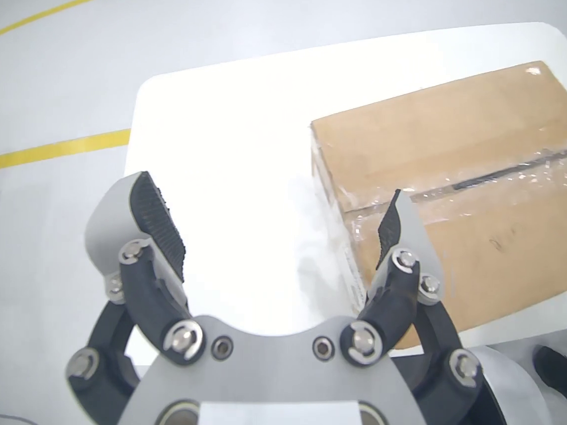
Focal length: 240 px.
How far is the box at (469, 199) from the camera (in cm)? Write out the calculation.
Physical size ~ 24.9 cm
Edges: (439, 85), (500, 316)
Size in pixels = sqrt((500 - 439)**2 + (316 - 85)**2) = 239 px
Depth = focal length * physical size / size in pixels = 240 * 24.9 / 239 = 25.0 cm
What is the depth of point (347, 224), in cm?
23.8
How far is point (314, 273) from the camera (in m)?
0.38
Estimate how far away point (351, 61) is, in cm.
50.7
